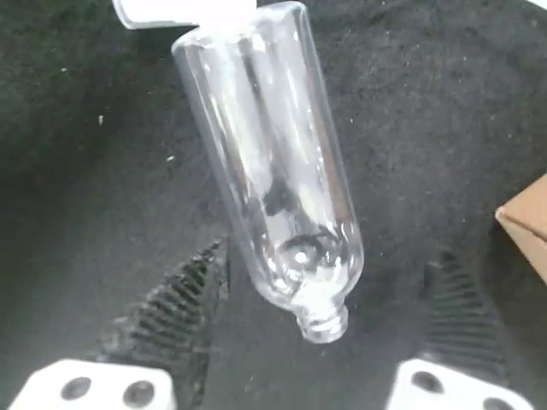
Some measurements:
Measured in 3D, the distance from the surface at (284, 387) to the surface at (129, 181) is 4 in.
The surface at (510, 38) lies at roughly 5 in from the camera.
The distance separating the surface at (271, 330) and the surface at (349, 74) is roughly 4 in.
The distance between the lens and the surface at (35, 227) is 6 in.
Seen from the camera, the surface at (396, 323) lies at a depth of 6 in.
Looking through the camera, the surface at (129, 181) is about 6 in away.
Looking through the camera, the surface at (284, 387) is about 7 in away.
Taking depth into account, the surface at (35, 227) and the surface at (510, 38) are 7 in apart.
